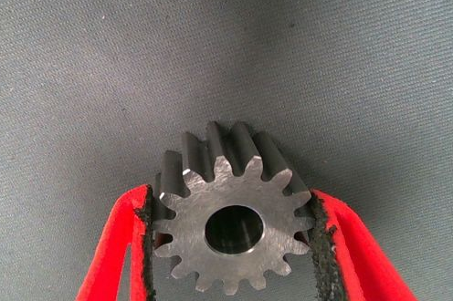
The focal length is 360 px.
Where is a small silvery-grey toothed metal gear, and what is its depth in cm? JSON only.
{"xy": [231, 192], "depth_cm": 8.2}
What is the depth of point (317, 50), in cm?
9.9
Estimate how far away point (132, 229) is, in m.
0.082
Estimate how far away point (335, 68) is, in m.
0.101
